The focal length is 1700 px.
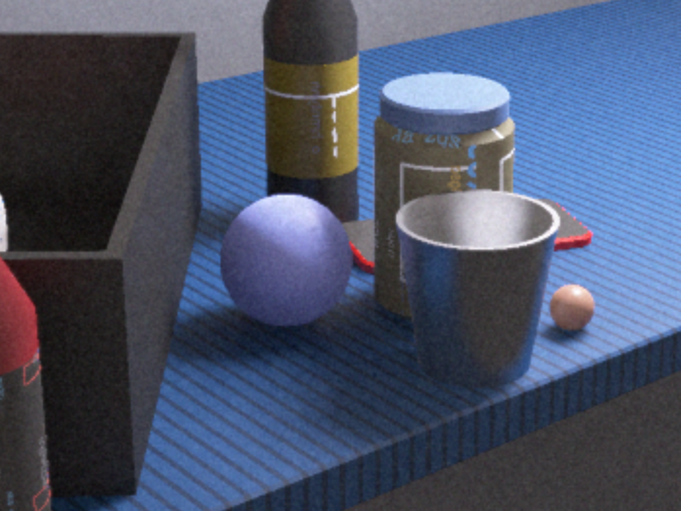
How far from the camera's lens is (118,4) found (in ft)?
4.777

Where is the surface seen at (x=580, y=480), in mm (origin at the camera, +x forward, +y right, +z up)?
(2030, 286, -270)

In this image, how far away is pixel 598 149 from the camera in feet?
4.160

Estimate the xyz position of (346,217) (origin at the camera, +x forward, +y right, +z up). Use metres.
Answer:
(1.116, 0.004, 0.025)

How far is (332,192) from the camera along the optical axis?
1.103 metres

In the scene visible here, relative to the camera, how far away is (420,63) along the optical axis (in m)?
1.482

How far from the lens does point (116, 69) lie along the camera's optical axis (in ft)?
3.680

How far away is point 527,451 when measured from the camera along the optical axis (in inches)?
76.96

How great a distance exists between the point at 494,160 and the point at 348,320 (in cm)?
12.9

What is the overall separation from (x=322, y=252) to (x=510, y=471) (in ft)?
3.441

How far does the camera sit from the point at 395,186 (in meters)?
0.956

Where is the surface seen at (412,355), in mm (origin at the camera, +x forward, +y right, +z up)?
(946, 40, -56)

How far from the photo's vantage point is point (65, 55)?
111.8cm

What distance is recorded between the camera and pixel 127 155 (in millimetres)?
1144
